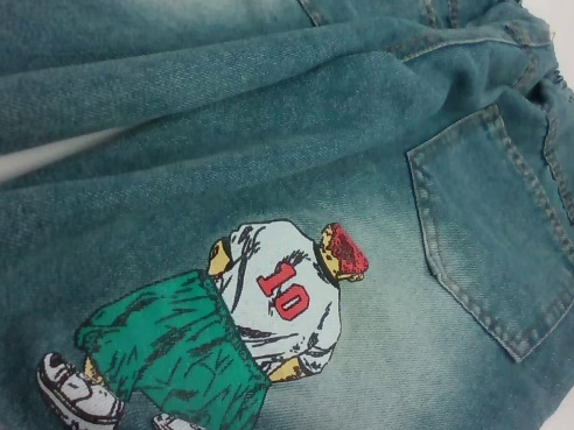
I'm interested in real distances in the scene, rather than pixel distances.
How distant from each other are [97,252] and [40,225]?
0.092ft

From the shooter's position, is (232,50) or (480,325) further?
(480,325)

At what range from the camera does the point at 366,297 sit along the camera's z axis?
0.29m

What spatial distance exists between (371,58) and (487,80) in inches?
4.64

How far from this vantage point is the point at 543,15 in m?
0.58

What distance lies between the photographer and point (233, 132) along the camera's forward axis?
260 millimetres

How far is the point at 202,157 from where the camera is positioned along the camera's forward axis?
23.0 cm

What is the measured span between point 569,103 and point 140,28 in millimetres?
324

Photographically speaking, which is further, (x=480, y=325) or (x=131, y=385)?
(x=480, y=325)

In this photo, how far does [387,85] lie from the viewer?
0.30 metres

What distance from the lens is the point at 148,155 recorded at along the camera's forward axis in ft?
0.76

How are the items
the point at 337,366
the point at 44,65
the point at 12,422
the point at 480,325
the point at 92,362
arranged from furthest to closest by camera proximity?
the point at 480,325
the point at 337,366
the point at 44,65
the point at 92,362
the point at 12,422

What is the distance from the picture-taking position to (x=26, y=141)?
19.5cm

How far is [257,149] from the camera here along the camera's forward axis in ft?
0.81

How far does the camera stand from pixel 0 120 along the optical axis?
18.6 centimetres

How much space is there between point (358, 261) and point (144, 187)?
0.12 m

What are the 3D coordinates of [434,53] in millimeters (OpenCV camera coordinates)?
(70, -77, 345)

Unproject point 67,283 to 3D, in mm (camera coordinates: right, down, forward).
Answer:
(-62, 20, 198)

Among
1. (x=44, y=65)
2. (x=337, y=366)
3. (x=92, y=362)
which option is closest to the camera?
(x=92, y=362)

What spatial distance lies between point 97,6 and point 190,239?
9.1cm

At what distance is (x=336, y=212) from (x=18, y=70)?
13.7 centimetres

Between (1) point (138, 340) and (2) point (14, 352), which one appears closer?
(2) point (14, 352)

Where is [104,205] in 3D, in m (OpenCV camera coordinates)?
(-0.051, -0.003, 0.198)
